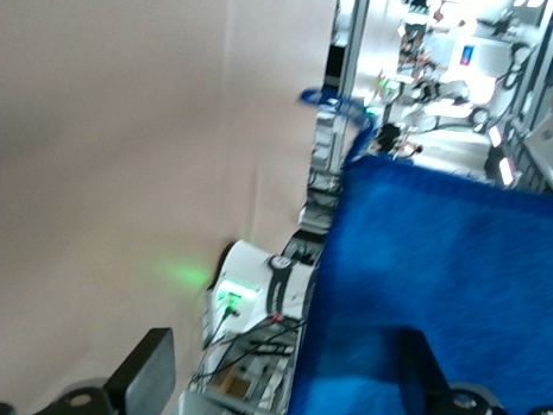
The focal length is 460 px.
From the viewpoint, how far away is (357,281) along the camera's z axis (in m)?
0.15

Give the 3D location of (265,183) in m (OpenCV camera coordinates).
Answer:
(-0.025, -0.059, 1.143)

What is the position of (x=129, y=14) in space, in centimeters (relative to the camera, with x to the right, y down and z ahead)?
(-15.9, -20.9, 50.4)

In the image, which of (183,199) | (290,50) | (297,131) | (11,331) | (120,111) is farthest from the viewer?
(297,131)

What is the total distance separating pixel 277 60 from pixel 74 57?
23.91 inches

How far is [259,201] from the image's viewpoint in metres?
1.12

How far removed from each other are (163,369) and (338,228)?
7.1cm

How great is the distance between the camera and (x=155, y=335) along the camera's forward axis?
0.496ft

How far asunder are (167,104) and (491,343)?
0.56 metres

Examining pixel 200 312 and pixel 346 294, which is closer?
pixel 346 294

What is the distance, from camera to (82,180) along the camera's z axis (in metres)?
0.50

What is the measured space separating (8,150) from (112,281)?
0.810 feet

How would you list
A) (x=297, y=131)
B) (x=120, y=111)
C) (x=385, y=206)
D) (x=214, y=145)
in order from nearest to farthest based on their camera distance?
1. (x=385, y=206)
2. (x=120, y=111)
3. (x=214, y=145)
4. (x=297, y=131)

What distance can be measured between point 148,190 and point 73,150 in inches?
6.39

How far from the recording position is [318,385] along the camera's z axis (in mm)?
156

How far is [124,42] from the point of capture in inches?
20.06

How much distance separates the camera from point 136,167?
594 millimetres

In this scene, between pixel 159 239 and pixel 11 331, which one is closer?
pixel 11 331

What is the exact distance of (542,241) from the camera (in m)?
0.14

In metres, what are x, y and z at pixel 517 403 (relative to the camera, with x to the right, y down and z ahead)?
(0.079, 0.064, 0.146)

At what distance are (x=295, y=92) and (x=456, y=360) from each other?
109.7 centimetres

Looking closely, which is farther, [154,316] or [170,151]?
[154,316]

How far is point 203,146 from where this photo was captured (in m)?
0.76
